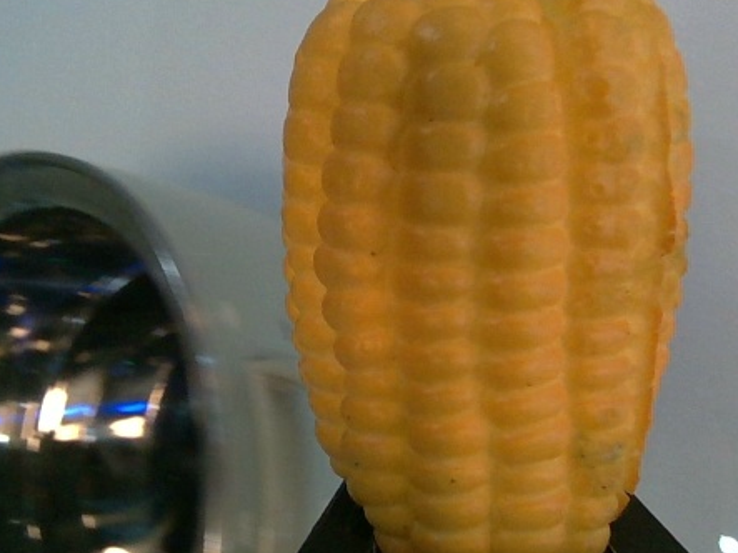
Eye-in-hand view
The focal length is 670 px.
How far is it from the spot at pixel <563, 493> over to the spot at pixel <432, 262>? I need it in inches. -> approx. 1.1 in
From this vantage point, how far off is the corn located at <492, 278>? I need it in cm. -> approx. 6.5 cm
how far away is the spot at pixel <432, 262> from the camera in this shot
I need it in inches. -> approx. 2.6 in
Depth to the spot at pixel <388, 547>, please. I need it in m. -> approx. 0.069 m
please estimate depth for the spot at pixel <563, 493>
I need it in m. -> approx. 0.067 m
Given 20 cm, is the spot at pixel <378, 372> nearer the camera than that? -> yes
